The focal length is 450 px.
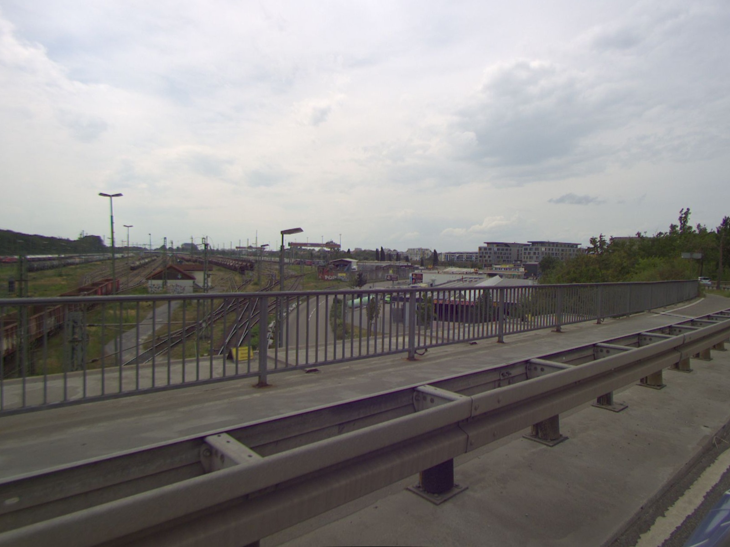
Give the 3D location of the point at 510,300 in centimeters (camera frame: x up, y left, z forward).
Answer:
(-47, -266, 822)

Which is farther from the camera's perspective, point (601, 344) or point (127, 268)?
point (127, 268)

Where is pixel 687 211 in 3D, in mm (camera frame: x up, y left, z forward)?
(7916, -43074, 59136)

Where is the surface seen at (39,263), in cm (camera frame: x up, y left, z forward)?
(92, 3172, 4509)

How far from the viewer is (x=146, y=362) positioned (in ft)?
132

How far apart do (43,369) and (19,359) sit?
4.34m

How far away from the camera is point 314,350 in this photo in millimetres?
45674

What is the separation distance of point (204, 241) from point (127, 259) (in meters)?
15.7

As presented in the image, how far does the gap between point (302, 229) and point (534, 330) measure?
995 cm

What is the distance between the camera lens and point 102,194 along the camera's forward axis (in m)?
24.5

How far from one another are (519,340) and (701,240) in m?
52.4

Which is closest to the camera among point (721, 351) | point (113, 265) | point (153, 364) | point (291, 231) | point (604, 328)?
point (721, 351)

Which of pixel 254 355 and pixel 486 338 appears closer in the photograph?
pixel 486 338

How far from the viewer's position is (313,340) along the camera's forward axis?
50.9m

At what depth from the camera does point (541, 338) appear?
27.6 feet

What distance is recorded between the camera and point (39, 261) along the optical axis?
45.0 meters

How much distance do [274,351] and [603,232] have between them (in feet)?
148

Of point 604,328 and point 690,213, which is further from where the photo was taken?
point 690,213

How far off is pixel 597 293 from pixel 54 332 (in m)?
10.9

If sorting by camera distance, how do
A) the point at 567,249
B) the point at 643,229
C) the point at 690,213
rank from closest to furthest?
1. the point at 567,249
2. the point at 690,213
3. the point at 643,229

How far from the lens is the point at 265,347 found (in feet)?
148

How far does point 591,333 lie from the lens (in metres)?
9.02

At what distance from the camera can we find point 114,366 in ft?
127
